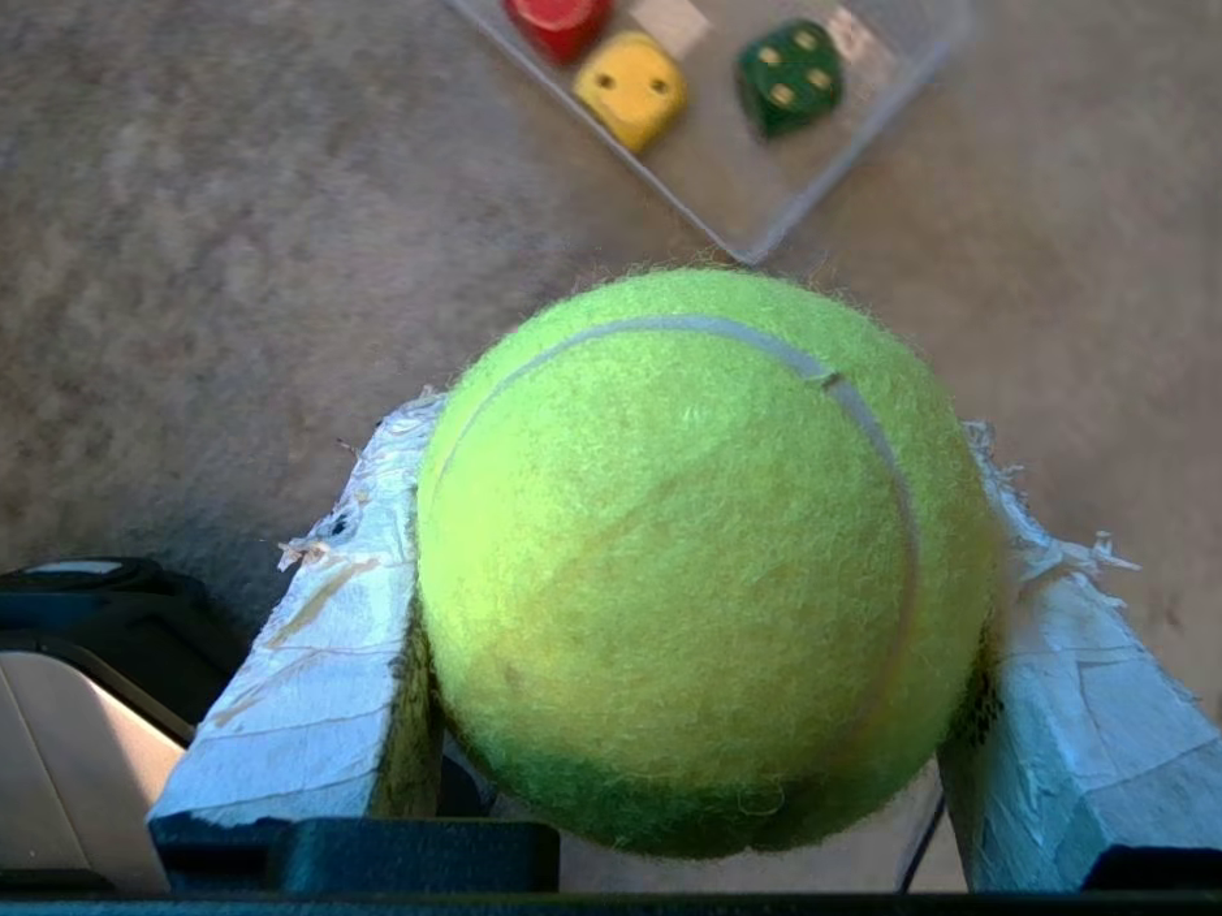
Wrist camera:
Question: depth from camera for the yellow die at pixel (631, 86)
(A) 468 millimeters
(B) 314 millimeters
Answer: (A) 468 millimeters

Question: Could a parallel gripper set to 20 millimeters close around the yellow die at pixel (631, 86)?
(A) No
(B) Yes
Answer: (A) No

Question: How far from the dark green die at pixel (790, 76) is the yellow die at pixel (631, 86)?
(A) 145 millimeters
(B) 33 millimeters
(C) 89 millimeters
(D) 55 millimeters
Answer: (C) 89 millimeters

